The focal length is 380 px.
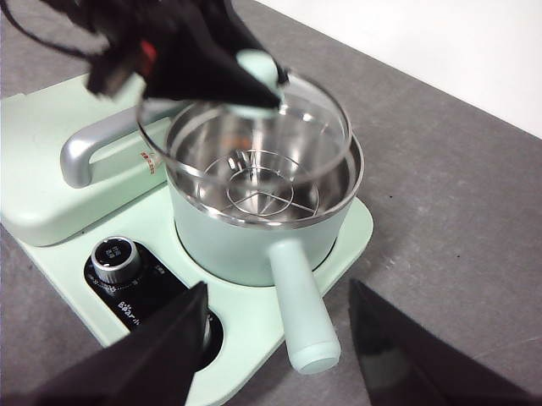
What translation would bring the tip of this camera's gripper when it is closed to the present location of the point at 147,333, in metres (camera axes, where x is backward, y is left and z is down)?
(0.036, 0.031, 0.000)

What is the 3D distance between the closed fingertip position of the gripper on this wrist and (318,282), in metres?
0.211

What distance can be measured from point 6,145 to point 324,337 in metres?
0.321

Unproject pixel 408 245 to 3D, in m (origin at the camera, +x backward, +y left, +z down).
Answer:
(-0.433, -0.148, 0.050)

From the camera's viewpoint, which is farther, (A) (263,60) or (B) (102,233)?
(B) (102,233)

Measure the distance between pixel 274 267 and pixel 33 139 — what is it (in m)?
0.257

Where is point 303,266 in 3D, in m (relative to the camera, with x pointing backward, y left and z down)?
(-0.260, -0.018, 0.045)

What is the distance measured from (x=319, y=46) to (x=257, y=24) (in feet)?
0.441

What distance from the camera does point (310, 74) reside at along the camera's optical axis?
25.74 inches

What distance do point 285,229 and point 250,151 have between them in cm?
11.2

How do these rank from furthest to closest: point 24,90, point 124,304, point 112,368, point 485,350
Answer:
1. point 24,90
2. point 485,350
3. point 124,304
4. point 112,368

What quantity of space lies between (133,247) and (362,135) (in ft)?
1.223

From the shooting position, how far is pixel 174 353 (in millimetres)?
91

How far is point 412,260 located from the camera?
1.380ft

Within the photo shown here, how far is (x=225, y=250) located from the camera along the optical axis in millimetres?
281

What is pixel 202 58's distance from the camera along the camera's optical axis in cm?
23.0

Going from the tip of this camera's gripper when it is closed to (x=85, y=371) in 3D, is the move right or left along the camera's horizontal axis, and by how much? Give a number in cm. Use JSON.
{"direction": "left", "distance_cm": 3.8}

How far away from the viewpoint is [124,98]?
0.407 metres

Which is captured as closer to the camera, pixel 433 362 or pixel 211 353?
pixel 433 362

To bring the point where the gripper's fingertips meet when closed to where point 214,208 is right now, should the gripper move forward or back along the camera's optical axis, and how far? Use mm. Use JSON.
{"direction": "forward", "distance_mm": 131}

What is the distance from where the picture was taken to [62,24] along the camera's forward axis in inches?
26.06

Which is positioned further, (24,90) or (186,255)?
(24,90)

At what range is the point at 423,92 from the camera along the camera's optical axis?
25.80 inches

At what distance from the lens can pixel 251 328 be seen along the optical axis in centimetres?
29.3

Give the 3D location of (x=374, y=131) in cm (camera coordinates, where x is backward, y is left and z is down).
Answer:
(-56.8, -14.4, -10.5)

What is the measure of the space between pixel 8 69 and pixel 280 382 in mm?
580

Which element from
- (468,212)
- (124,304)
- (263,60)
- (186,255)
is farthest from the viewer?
(468,212)
